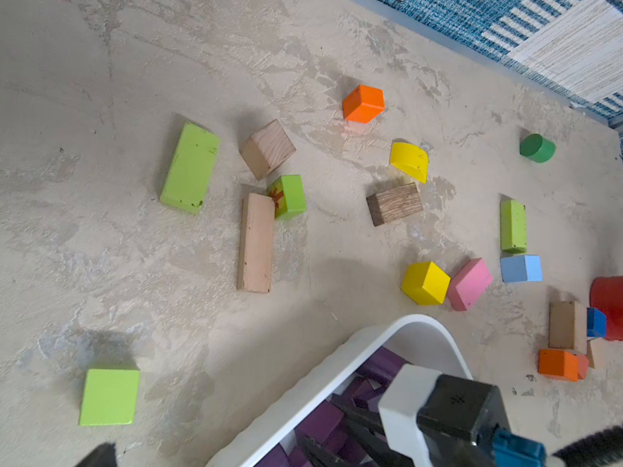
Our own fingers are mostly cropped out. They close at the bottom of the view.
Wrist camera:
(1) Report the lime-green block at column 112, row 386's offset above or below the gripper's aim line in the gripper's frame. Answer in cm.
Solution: down 6.6
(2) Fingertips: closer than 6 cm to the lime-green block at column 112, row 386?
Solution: no
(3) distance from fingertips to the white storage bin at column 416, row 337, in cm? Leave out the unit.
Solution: 23.2
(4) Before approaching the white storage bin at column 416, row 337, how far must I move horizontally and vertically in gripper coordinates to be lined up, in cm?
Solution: right 11.1 / down 10.1
